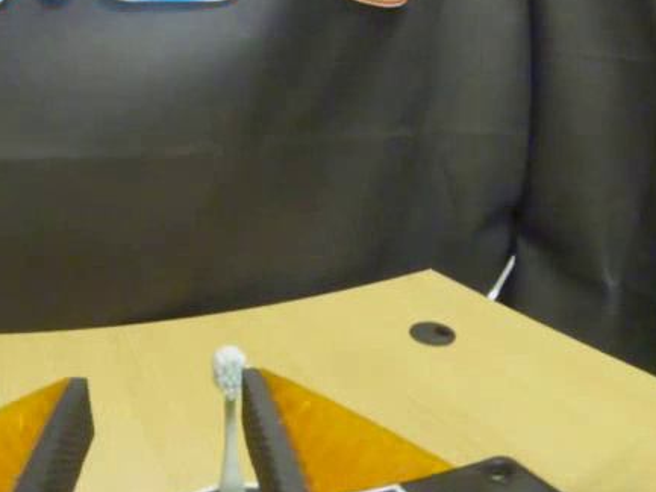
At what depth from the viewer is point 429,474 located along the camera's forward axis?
0.099 metres

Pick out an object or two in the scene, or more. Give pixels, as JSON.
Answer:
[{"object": "toothbrush", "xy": [231, 465]}]

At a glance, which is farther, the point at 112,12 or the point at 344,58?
the point at 344,58

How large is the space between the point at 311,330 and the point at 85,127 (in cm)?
37.2

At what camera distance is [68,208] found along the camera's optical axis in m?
0.469

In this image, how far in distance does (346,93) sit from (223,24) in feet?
0.630

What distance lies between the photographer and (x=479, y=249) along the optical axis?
0.832m

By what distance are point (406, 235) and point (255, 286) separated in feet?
0.820

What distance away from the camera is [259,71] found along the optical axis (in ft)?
1.733

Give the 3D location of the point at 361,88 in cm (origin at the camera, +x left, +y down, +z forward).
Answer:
(-5.3, -23.1, 61.0)

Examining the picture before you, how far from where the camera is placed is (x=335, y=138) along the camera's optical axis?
61.4 cm

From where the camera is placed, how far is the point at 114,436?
1.153ft

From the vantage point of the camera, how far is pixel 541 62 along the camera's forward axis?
73.5 centimetres

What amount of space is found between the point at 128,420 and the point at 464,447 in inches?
11.91

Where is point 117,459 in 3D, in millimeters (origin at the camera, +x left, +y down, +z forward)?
(147, 205, 329)

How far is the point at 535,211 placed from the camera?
2.693 ft

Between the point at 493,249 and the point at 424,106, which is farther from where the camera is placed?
the point at 493,249

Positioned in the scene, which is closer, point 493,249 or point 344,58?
point 344,58
